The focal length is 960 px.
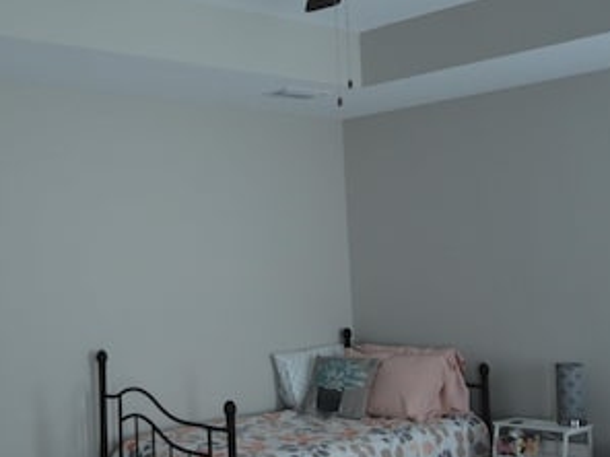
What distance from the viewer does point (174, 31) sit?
4.16 meters

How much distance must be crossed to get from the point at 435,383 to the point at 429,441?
39 cm

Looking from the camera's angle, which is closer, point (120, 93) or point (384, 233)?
point (120, 93)

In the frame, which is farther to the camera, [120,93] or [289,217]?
[289,217]

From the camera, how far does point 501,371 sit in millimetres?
5282

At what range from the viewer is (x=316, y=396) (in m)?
5.28

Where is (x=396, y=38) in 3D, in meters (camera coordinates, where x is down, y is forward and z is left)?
(-0.95, 4.88, -0.45)

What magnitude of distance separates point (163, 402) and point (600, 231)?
2.31m

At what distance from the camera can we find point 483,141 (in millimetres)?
5340

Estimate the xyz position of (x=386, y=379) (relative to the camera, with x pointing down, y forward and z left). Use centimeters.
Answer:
(78, 507, -41)

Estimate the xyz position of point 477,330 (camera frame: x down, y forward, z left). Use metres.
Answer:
(0.55, 5.40, -0.92)

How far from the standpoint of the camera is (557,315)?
16.7ft

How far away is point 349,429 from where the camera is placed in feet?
15.6

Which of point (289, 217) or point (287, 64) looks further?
point (289, 217)

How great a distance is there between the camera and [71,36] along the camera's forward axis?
377cm

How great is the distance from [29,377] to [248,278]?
146cm

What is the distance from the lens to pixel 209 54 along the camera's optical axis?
429 centimetres

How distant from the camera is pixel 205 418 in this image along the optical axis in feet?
16.5

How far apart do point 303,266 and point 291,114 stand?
0.90m

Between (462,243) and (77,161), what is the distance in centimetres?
219

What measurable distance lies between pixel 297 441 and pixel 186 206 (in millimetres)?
1378
